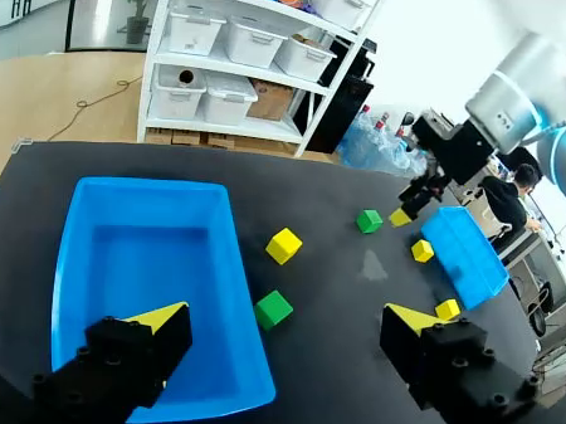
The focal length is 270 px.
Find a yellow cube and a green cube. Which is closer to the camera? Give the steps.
Yellow cube: pixel (286, 243), depth ≈ 33.0 cm
Green cube: pixel (271, 308), depth ≈ 26.8 cm
Depths: 26.8 < 33.0
Answer: green cube
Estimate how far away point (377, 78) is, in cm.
212.0
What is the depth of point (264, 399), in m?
0.161
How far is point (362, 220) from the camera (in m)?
0.454
